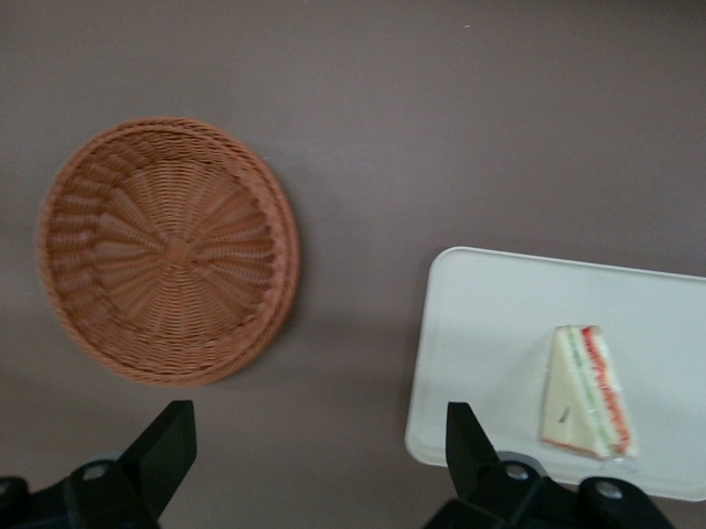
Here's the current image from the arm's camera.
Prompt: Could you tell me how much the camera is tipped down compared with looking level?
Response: 85°

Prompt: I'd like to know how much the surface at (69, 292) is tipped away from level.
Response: 60°

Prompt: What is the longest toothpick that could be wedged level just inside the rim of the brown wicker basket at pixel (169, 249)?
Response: 0.273 metres

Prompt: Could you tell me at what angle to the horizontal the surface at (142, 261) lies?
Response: 2°

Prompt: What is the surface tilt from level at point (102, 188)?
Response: 58°

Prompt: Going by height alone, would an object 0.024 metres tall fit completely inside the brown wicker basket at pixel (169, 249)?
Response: yes

